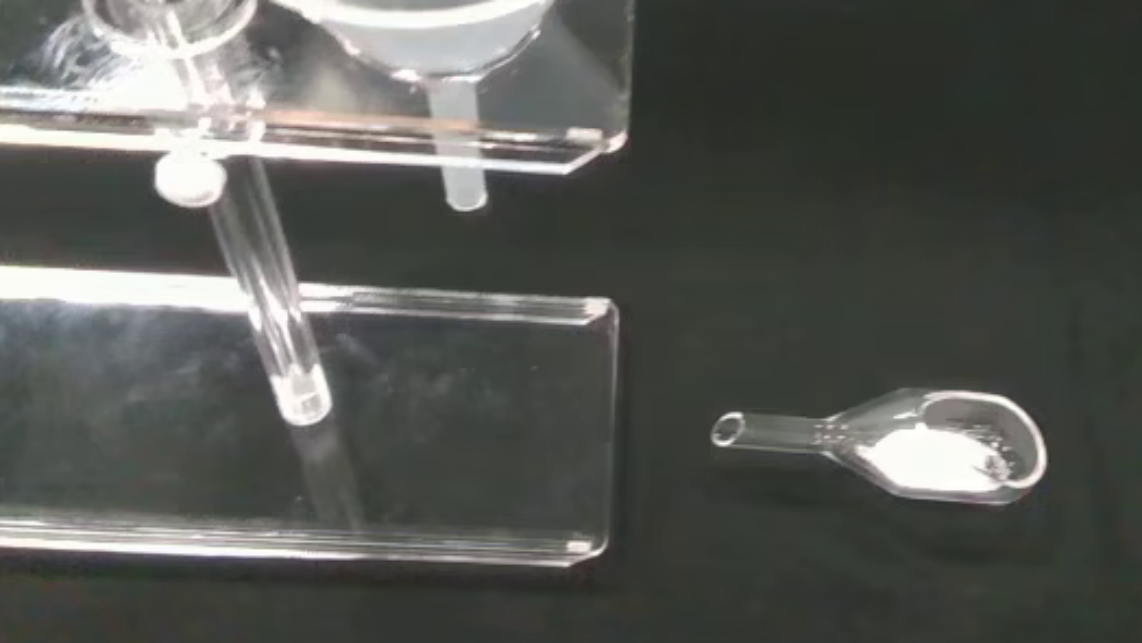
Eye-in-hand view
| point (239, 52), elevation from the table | 18.0cm |
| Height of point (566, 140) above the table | 18.1cm |
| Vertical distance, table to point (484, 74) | 18.4cm |
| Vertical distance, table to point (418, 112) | 17.9cm |
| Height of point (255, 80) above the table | 17.9cm |
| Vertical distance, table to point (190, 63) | 18.0cm |
